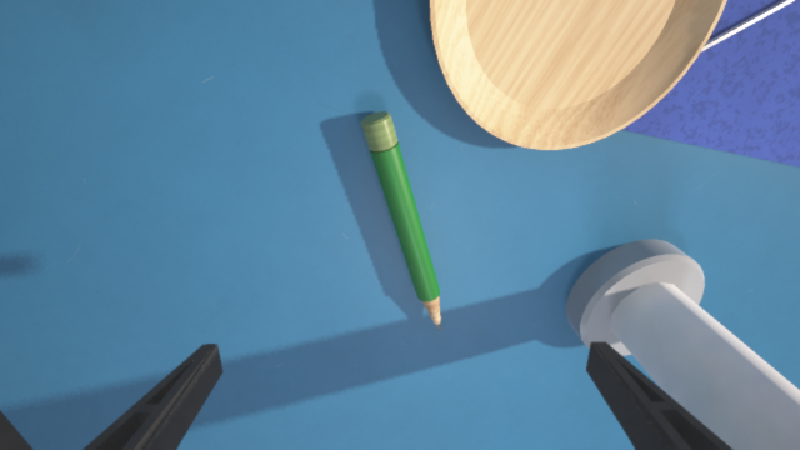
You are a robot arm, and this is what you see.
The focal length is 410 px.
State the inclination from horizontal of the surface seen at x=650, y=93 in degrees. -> 33
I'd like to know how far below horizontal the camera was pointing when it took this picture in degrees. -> 58
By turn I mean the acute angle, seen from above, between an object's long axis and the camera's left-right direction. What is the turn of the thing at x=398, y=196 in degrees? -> 75
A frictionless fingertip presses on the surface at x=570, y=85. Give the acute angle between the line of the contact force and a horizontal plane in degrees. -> 90
